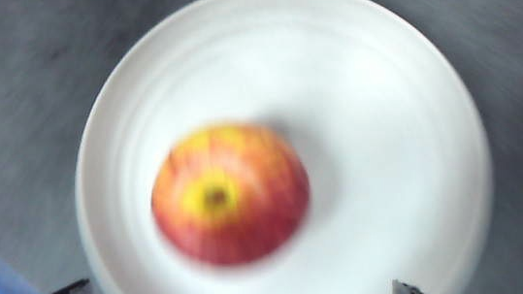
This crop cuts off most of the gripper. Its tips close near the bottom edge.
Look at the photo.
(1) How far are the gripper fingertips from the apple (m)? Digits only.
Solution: 0.055
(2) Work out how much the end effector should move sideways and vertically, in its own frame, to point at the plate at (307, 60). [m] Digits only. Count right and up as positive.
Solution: [0.029, 0.061]
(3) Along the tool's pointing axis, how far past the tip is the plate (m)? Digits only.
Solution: 0.129
